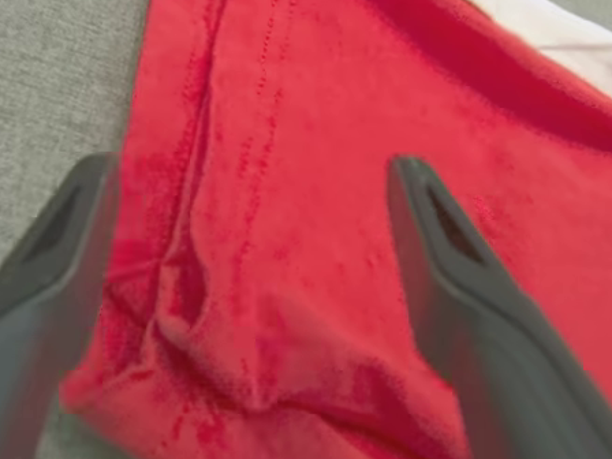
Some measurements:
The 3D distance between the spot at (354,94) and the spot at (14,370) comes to 119 mm.
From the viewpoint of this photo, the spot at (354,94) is 170 mm away.
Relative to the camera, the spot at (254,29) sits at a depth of 163 mm.
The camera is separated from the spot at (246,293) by 130 mm.
